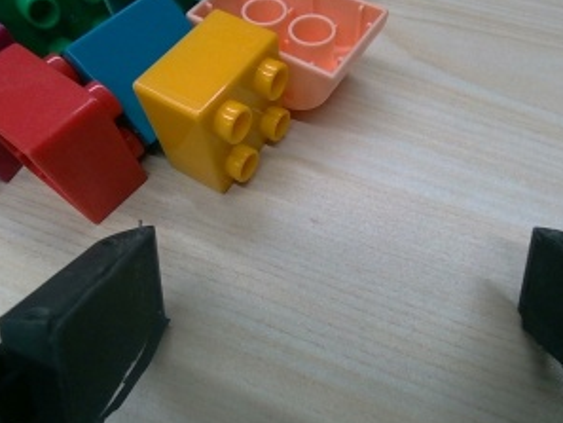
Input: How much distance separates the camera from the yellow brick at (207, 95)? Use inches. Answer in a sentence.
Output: The camera is separated from the yellow brick at (207, 95) by 3.6 inches.
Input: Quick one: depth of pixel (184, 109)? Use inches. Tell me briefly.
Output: The range from the camera to pixel (184, 109) is 3.5 inches.
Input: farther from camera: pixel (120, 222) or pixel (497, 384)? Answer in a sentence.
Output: Given pixel (120, 222) and pixel (497, 384), the farther one from the lens is pixel (120, 222).
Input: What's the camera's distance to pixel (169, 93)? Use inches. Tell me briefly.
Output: Looking through the camera, pixel (169, 93) is about 3.6 inches away.
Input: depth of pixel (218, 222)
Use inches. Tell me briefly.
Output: Looking through the camera, pixel (218, 222) is about 4.4 inches away.
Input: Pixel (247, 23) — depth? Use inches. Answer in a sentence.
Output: As far as I can tell, pixel (247, 23) is 4.0 inches from the camera.
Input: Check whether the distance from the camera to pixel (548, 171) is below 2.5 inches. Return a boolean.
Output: False
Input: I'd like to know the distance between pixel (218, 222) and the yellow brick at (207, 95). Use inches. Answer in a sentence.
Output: Measured in 3D, the distance from pixel (218, 222) to the yellow brick at (207, 95) is 1.4 inches.
